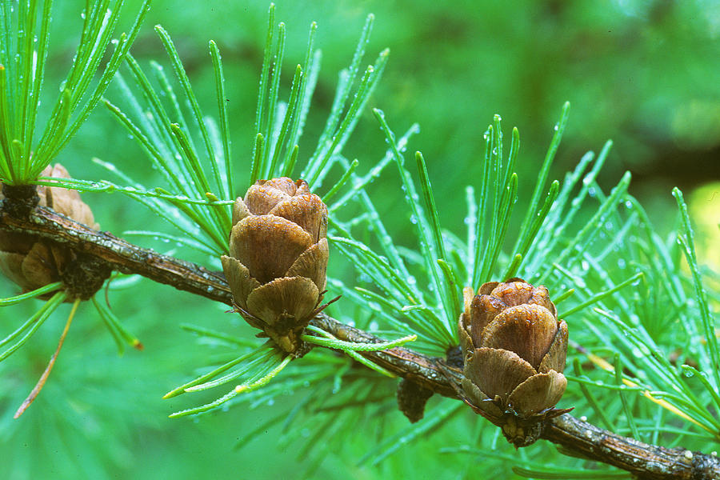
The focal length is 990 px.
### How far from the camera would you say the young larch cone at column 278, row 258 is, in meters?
Looks like 0.092 meters.

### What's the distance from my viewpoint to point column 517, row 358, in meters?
Roughly 0.092 meters.

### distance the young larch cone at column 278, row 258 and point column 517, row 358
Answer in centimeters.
2.4 centimeters

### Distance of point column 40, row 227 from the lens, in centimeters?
The camera is 9.8 centimeters from point column 40, row 227.

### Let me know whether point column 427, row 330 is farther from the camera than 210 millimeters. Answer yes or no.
No.

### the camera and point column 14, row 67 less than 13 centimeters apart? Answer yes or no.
Yes.

